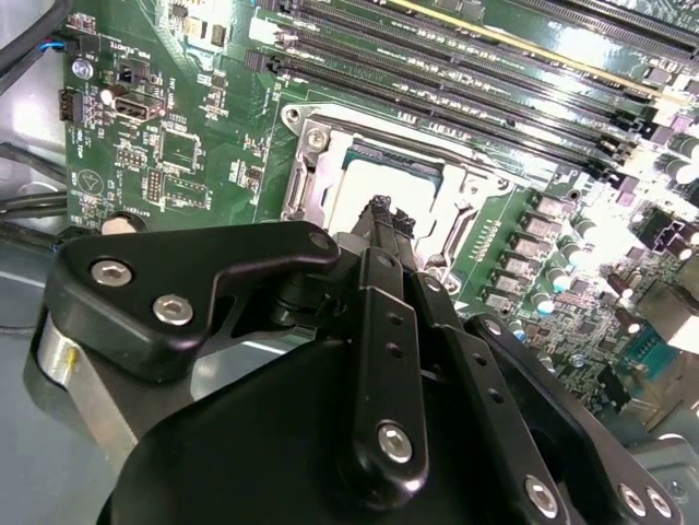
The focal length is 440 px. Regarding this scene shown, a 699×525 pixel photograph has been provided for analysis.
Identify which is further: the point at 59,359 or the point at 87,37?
the point at 87,37

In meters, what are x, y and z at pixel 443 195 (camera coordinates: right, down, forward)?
(0.041, -0.028, 0.185)

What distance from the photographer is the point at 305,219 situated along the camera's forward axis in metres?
0.195

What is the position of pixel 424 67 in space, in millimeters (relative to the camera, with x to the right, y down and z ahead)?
(29, -74, 165)

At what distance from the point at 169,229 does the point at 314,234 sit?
0.125 meters

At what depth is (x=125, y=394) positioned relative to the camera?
0.218ft

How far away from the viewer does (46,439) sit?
162mm

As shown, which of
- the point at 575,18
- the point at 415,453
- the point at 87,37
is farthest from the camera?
the point at 87,37

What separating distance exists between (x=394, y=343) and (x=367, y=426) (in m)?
0.024

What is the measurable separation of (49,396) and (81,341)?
1.8 cm

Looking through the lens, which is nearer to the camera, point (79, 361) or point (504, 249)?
point (79, 361)

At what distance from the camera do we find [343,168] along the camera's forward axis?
0.183 metres

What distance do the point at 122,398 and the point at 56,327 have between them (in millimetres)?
18

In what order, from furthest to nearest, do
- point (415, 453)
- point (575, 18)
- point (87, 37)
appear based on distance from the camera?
point (87, 37)
point (575, 18)
point (415, 453)

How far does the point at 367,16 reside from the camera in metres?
0.157

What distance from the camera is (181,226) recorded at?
20.9cm

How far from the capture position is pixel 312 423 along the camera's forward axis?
6.8 centimetres

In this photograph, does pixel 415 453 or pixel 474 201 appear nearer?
pixel 415 453

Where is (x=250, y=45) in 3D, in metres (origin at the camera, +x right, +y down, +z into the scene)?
(-0.038, -0.084, 0.168)

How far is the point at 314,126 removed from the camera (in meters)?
0.177

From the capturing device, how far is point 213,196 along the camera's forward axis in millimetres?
200

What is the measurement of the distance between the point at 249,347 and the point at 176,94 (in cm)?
12.8

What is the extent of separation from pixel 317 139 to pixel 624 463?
146 mm
